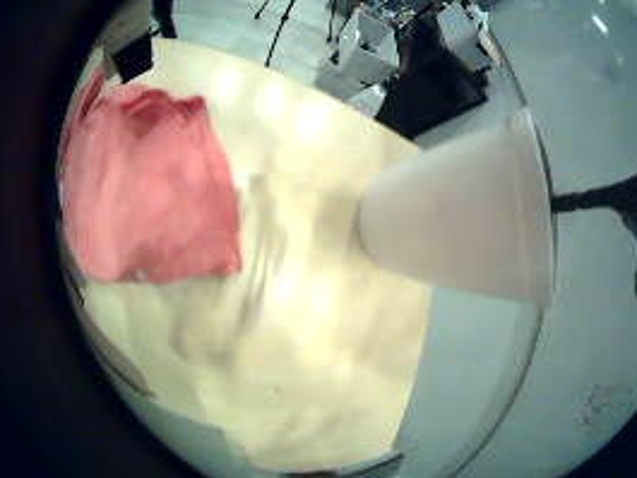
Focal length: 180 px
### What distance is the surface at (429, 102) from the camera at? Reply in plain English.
In this image, the depth of the surface at (429, 102) is roughly 63.2 cm.

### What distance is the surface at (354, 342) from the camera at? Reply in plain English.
In this image, the depth of the surface at (354, 342) is roughly 24.5 cm.

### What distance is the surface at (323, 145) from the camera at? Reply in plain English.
In this image, the depth of the surface at (323, 145) is roughly 21.4 cm.

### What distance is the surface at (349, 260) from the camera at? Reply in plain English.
In this image, the depth of the surface at (349, 260) is roughly 23.6 cm.

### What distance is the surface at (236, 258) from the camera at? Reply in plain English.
In this image, the depth of the surface at (236, 258) is roughly 19.1 cm.

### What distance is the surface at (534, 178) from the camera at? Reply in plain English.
In this image, the depth of the surface at (534, 178) is roughly 4.3 cm.

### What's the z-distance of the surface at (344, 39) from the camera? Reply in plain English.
The surface at (344, 39) sits 61.6 cm from the camera.

